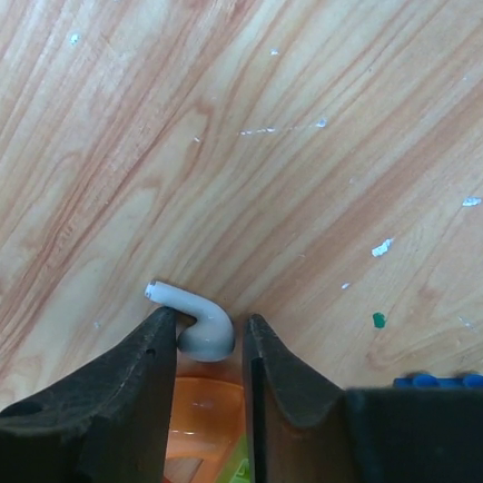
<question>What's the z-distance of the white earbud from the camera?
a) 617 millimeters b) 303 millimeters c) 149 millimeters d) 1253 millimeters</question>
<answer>c</answer>
